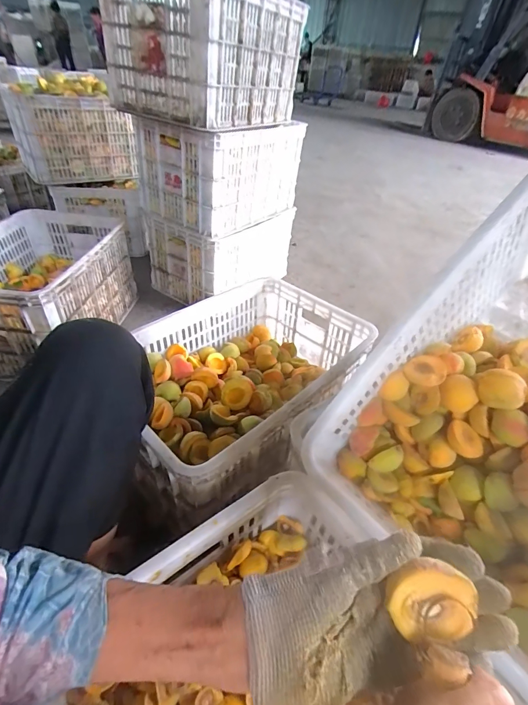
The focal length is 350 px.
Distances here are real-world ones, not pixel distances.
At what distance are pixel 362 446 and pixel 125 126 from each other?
1409 mm

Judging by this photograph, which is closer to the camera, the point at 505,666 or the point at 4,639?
the point at 4,639

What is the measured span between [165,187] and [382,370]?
0.90 meters

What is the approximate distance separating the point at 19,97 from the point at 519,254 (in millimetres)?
1426

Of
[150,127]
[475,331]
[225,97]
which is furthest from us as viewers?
[150,127]

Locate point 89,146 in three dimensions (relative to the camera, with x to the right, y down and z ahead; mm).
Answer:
(-623, -733, 1254)

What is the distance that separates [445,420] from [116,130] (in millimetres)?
1494

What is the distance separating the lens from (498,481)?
0.44m

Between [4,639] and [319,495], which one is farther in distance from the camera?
[319,495]

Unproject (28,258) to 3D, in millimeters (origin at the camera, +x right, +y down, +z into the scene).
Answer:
(-733, -293, 1093)

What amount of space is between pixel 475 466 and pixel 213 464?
0.35m

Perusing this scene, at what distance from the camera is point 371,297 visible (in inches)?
60.76

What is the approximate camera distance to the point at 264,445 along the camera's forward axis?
59.2 centimetres

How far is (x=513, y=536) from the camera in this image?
443mm

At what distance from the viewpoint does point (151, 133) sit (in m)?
0.99

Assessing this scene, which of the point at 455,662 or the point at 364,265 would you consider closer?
the point at 455,662

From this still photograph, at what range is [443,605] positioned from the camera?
0.22 meters

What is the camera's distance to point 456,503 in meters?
0.46

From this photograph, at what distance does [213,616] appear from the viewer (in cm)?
22.9

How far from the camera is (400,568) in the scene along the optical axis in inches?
8.97

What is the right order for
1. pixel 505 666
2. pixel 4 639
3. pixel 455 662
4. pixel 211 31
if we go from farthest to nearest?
pixel 211 31
pixel 505 666
pixel 4 639
pixel 455 662

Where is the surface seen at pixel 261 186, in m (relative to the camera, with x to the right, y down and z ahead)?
(-0.007, -0.534, 1.130)
